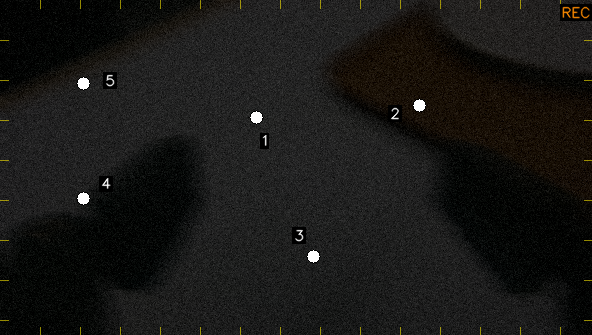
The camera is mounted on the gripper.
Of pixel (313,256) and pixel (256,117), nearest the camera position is pixel (313,256).
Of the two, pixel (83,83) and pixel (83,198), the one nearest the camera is pixel (83,198).
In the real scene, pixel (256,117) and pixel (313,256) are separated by 0.122 m, point to point.
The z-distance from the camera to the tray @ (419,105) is 0.206 m.
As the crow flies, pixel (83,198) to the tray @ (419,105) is 0.236 m.
